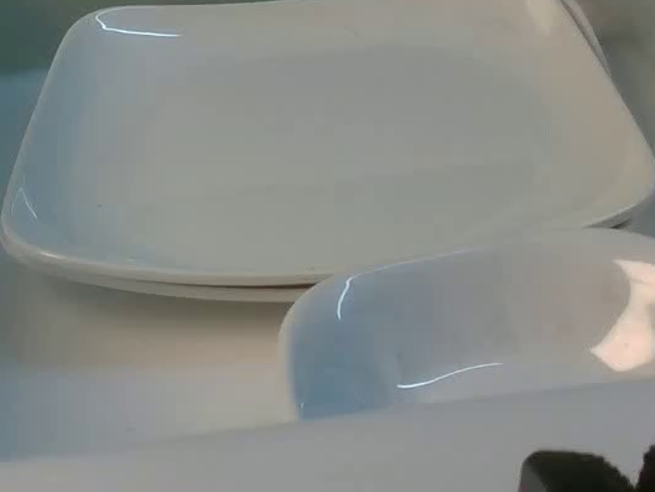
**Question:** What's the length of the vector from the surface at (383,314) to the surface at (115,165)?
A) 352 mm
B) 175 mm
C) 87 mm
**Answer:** B) 175 mm

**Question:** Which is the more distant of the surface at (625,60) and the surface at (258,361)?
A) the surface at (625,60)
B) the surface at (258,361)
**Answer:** A) the surface at (625,60)

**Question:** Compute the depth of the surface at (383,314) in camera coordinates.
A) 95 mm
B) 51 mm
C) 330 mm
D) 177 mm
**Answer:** C) 330 mm

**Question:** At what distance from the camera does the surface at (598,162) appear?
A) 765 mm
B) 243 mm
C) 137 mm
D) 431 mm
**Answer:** D) 431 mm

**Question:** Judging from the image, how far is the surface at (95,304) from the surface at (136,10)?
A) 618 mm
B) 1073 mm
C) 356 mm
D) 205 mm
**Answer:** D) 205 mm

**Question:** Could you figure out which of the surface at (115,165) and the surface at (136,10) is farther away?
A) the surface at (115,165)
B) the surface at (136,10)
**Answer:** B) the surface at (136,10)

